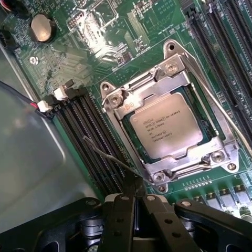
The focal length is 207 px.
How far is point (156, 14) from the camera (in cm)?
13.8
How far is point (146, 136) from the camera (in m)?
0.156
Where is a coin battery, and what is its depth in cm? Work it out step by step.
Pixel: (41, 27)
Edge pixels: (31, 20), (53, 37)
Size in the image = √((53 - 31)² + (37 - 20)²) = 28 px
Actual size ≈ 2.2 cm
Distance = focal length · actual size / size in the image = 207 · 2.2 / 28 = 16.3 cm
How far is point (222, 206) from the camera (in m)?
0.158
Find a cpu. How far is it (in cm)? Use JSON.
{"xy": [170, 128], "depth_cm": 14.8}
